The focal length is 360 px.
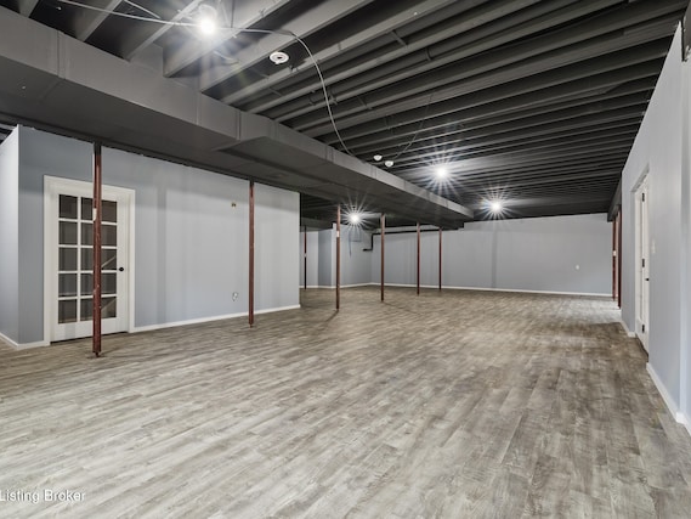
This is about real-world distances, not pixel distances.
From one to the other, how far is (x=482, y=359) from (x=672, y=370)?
5.34ft

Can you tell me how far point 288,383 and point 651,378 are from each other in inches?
131

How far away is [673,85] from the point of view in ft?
9.08

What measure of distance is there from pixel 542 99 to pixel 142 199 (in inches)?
209

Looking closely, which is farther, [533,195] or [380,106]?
[533,195]

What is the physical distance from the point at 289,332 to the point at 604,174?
265 inches

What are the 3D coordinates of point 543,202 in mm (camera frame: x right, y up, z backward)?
(5610, 1618, -10335)

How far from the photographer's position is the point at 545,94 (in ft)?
12.6

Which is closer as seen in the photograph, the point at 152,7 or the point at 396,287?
the point at 152,7

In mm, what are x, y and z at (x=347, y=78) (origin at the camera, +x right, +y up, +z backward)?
(21, 1811, -3600)

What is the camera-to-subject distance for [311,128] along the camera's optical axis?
482cm

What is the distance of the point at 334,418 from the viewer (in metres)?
2.48

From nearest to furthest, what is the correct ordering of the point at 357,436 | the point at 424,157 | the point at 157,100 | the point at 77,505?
the point at 77,505 < the point at 357,436 < the point at 157,100 < the point at 424,157

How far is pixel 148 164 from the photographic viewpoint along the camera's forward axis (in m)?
5.29

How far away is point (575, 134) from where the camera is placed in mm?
4992

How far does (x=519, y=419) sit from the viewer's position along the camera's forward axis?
2.52 metres

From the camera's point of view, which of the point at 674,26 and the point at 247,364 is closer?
the point at 674,26

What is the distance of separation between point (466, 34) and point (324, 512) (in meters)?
3.30

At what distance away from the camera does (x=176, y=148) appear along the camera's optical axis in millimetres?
4584

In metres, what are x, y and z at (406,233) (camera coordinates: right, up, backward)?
(2.59, 1.09, -15.49)

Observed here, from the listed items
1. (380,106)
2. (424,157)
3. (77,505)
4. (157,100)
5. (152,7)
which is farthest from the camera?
(424,157)

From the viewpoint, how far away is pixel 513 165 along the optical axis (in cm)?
660

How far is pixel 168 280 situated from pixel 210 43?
12.3 ft
